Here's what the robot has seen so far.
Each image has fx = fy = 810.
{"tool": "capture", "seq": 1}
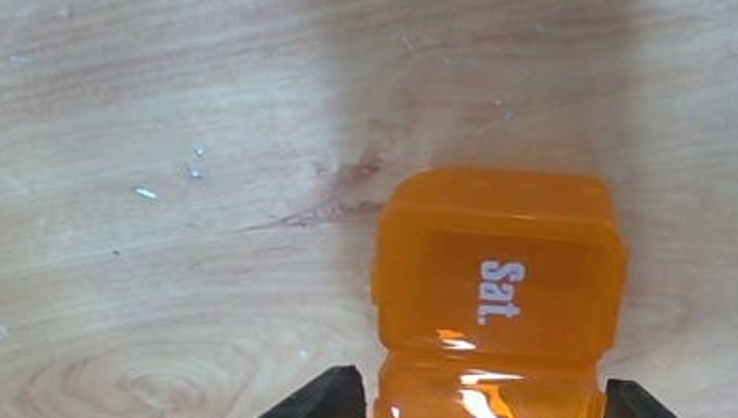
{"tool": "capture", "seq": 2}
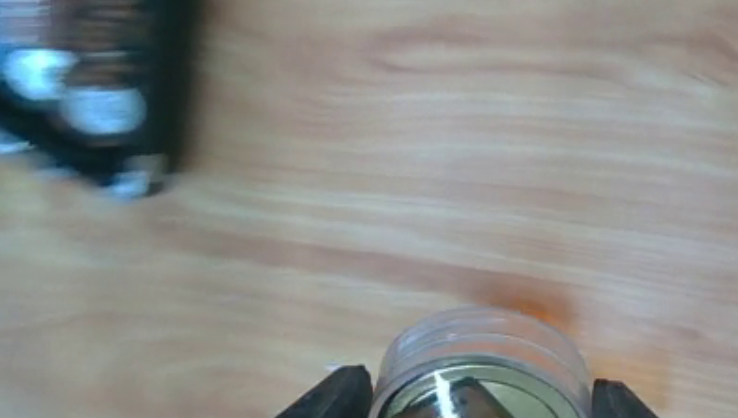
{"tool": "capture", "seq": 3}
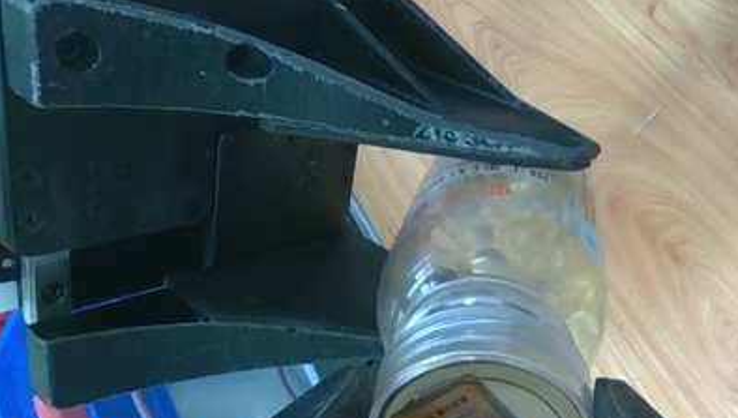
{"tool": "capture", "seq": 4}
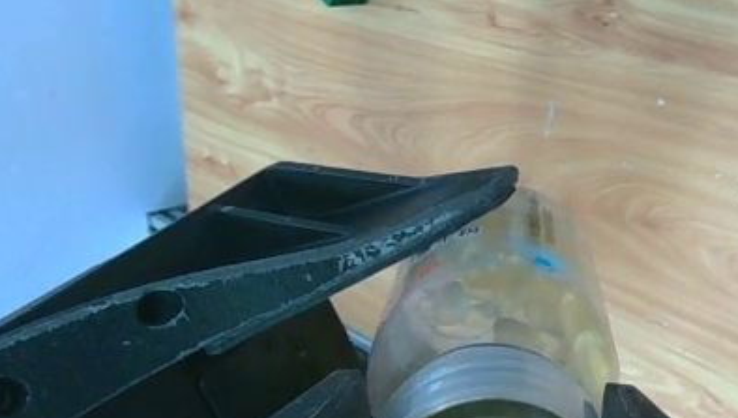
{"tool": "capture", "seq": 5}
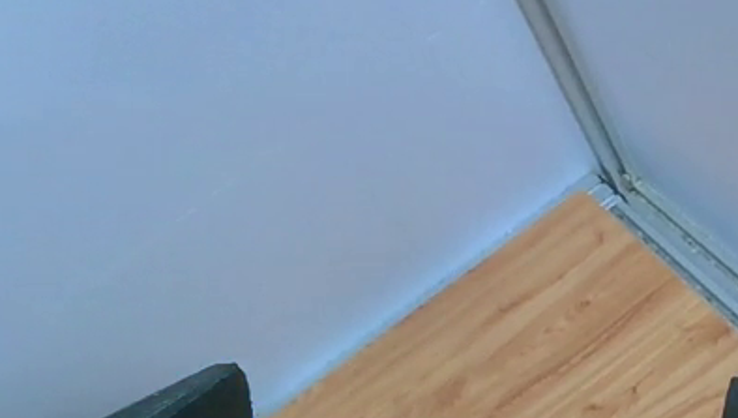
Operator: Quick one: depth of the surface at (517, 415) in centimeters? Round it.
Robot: 72 cm
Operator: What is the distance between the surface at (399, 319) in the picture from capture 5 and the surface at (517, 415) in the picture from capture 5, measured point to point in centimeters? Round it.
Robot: 23 cm
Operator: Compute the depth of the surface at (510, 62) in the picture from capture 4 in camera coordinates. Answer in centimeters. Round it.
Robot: 47 cm
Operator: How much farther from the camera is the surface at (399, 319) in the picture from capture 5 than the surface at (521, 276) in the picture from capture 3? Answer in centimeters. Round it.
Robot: 76 cm
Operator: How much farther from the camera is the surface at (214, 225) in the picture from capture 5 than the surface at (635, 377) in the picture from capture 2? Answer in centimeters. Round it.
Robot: 54 cm
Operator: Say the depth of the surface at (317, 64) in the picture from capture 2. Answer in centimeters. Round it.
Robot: 36 cm
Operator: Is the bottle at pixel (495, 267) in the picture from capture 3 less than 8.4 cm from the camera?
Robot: No
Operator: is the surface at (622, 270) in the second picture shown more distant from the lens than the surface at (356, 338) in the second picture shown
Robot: No
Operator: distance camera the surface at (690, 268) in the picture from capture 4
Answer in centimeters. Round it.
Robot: 40 cm
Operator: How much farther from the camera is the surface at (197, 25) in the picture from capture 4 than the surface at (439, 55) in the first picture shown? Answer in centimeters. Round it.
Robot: 56 cm
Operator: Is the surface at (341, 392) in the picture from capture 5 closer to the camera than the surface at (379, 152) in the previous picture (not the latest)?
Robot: No
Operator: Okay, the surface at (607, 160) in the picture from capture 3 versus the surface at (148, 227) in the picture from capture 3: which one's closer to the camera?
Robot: The surface at (148, 227) in the picture from capture 3
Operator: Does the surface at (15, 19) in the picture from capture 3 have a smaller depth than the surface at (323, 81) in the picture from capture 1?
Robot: No
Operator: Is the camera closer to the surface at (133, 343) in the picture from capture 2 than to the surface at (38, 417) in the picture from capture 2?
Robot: Yes
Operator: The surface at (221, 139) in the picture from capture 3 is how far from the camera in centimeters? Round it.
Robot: 22 cm
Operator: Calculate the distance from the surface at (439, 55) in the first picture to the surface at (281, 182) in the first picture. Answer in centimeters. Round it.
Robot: 4 cm
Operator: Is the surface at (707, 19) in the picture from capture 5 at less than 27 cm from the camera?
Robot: No
